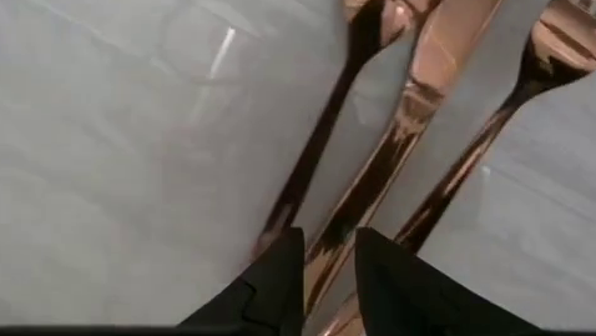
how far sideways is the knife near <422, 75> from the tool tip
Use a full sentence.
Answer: The left-right offset of the knife near <422, 75> with respect to the end effector is 3 centimeters to the right.
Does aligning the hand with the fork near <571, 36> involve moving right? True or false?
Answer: true
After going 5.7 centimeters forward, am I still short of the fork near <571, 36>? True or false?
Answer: false
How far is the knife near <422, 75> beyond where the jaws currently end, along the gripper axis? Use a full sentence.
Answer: Measured along the approach axis, the fingertips are short of the knife near <422, 75> by 3 centimeters.
